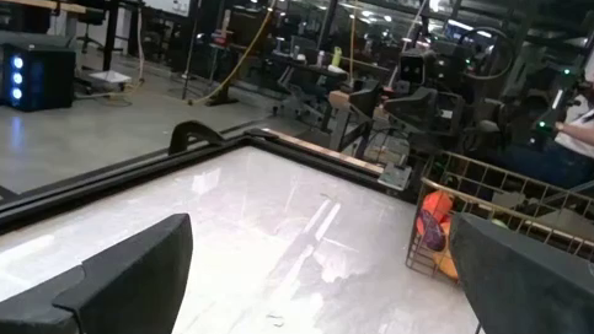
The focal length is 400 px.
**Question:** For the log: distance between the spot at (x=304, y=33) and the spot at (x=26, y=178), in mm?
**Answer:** 2649 millimetres

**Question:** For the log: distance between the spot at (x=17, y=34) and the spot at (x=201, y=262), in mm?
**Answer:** 3377 millimetres

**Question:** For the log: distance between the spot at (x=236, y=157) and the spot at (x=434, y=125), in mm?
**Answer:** 341 millimetres

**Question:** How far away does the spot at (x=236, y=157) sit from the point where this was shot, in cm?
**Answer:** 71.8 centimetres or so.

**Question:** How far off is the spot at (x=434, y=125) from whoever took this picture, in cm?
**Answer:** I'd say 56.5 centimetres.

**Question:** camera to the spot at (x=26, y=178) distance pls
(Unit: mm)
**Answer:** The spot at (x=26, y=178) sits about 1964 millimetres away.

